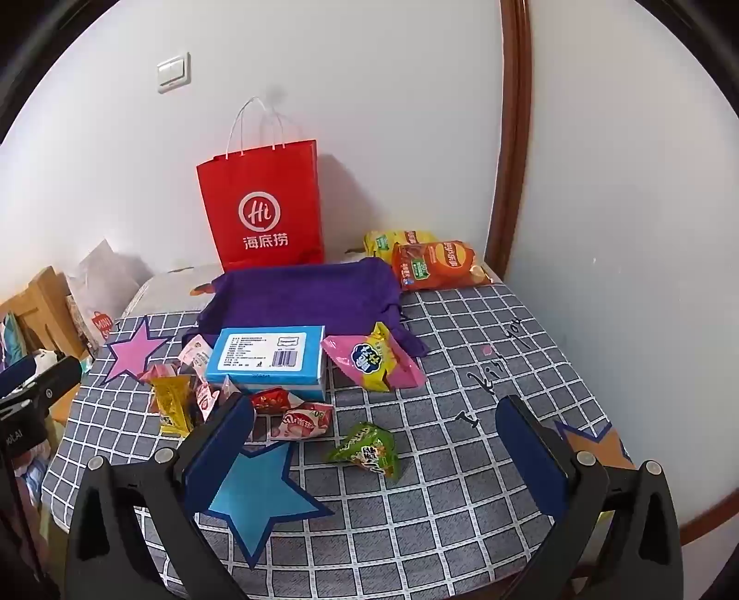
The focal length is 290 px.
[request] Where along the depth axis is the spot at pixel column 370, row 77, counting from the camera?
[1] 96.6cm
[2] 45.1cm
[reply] 2
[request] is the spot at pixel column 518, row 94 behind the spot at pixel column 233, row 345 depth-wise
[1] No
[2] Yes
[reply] 2
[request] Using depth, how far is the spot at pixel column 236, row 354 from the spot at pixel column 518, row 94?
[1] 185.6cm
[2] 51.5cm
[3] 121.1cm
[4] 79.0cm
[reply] 4
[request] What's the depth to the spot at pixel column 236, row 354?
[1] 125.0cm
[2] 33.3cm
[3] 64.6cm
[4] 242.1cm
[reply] 2
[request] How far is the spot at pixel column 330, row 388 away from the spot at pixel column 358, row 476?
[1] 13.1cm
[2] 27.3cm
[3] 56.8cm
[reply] 1
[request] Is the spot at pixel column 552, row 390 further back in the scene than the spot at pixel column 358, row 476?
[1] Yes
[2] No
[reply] 1
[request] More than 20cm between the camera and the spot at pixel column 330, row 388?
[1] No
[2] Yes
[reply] 2
